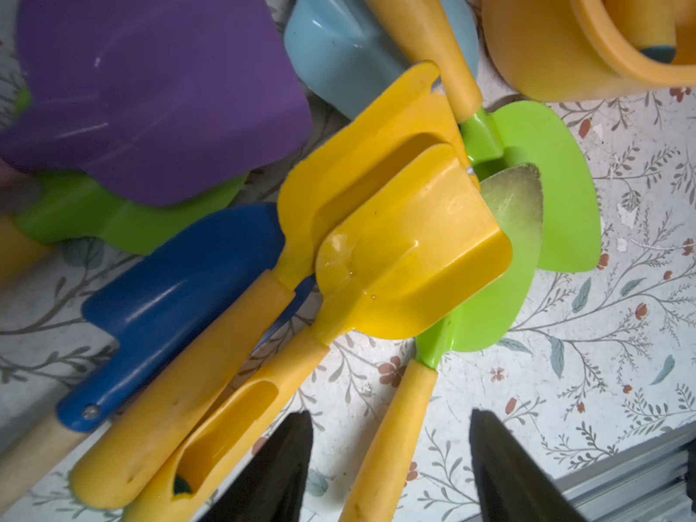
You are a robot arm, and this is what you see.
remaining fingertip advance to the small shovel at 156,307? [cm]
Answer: 3.6
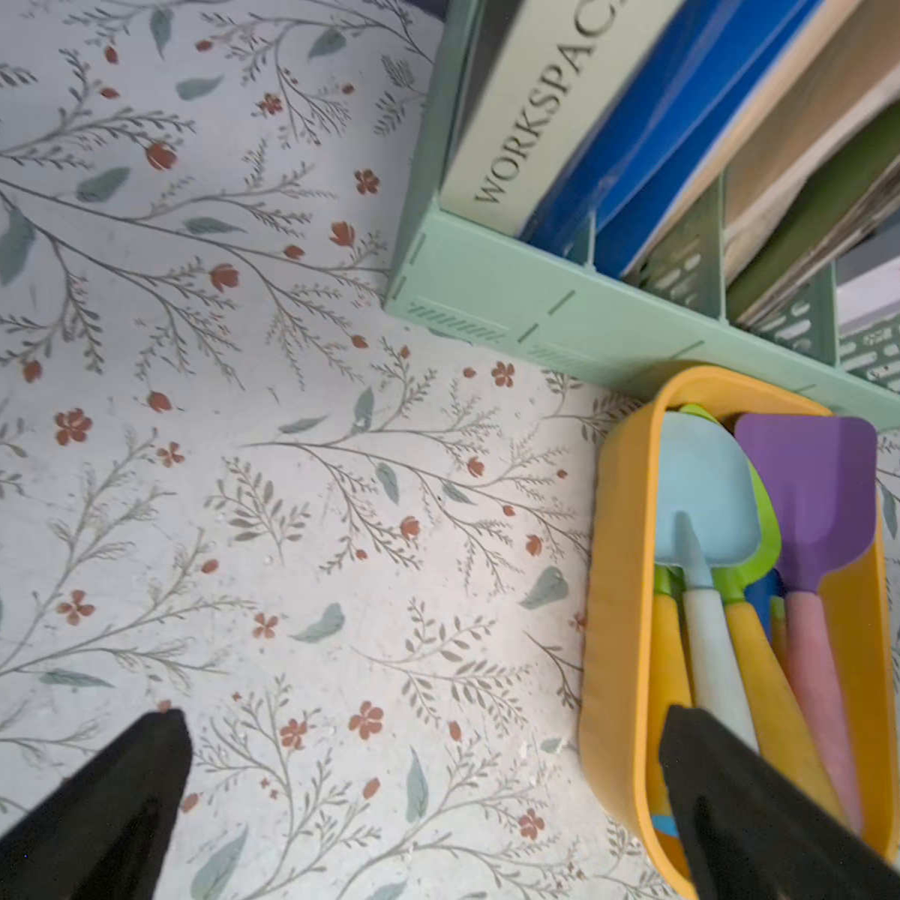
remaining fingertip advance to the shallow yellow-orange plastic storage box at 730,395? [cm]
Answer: 21.6
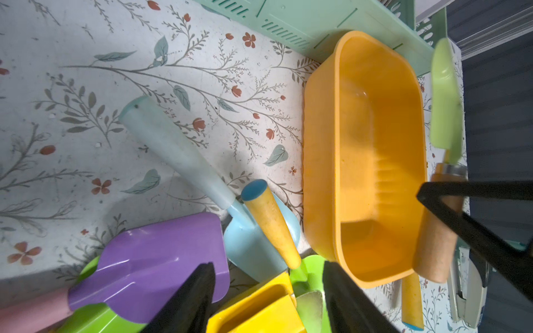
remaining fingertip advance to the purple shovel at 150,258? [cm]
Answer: 2.9
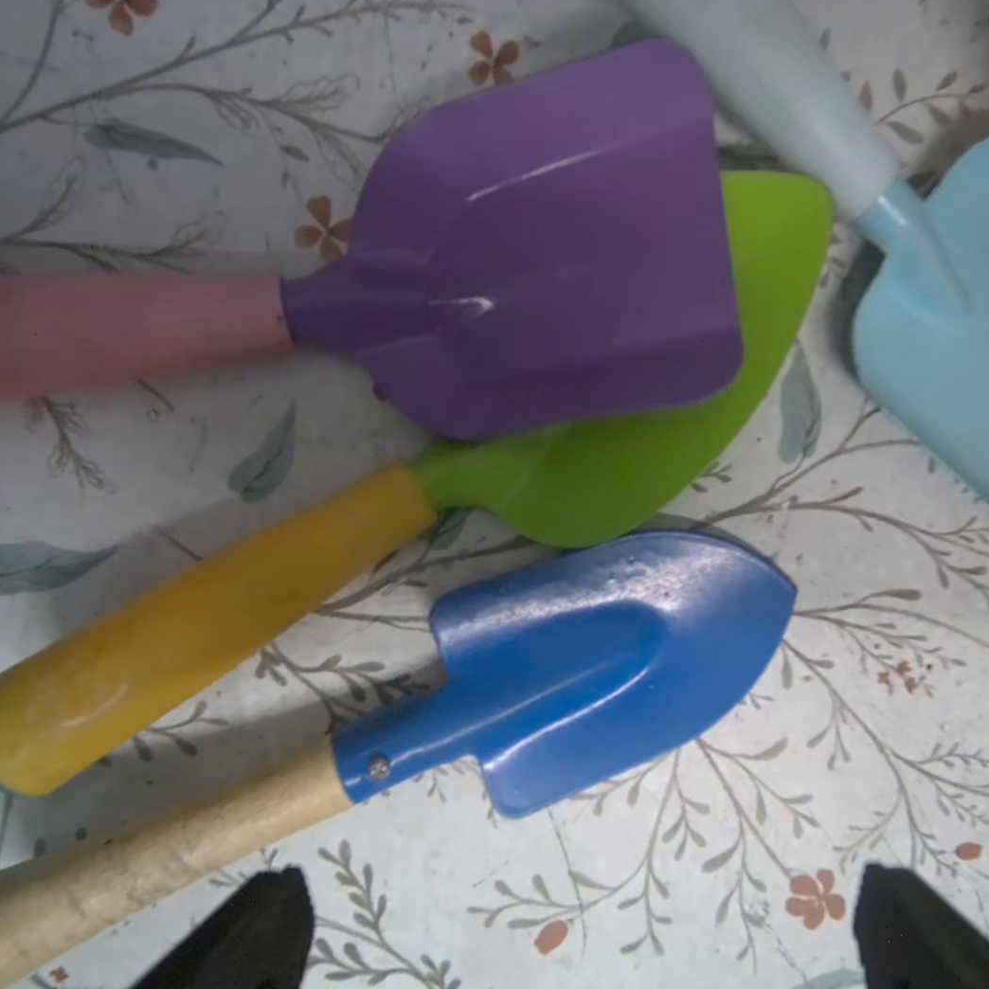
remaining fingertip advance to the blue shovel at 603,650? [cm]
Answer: 7.2
